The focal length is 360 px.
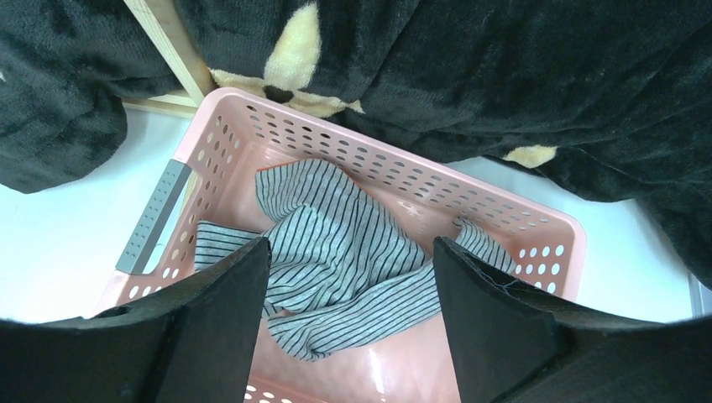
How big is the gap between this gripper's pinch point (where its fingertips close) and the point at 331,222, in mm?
115

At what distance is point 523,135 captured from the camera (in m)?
0.29

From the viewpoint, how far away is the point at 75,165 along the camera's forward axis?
27.5 centimetres

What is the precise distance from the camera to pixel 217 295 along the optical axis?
9.1 centimetres

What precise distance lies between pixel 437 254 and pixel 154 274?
212mm

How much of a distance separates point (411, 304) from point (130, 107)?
301 millimetres

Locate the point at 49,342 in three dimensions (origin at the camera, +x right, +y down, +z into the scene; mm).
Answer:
(-38, 17, 45)

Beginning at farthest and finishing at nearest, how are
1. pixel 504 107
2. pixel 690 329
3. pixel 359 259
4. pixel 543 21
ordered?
pixel 359 259, pixel 504 107, pixel 543 21, pixel 690 329

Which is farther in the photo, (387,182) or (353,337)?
(387,182)

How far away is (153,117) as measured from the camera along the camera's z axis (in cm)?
33.5

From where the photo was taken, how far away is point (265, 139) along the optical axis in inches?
12.62

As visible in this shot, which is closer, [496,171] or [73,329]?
[73,329]

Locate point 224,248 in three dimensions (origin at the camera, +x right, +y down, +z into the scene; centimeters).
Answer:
(-10.5, 3.7, 29.3)

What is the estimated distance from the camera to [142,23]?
197 millimetres

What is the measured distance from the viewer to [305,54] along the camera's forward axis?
21.9 cm

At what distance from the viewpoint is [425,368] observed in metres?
0.31

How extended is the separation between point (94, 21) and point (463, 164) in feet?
0.98

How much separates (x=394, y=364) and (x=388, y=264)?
97mm

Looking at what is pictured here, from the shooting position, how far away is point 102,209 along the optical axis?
0.31m

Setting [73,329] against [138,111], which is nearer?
[73,329]

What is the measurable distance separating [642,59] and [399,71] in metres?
0.14

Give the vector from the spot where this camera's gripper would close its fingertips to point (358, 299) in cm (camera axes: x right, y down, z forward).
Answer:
(0.5, 5.4, 11.6)

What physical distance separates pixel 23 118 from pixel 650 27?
0.38m

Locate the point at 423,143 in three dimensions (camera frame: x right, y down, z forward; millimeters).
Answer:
(57, -49, 297)

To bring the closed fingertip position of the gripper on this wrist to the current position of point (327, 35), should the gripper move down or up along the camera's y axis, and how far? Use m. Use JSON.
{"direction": "up", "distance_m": 0.113}

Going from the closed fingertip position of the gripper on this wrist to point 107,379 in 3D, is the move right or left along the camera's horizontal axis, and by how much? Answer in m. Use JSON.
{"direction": "left", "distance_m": 0.037}

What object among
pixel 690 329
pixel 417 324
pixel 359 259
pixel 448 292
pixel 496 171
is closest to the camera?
pixel 690 329
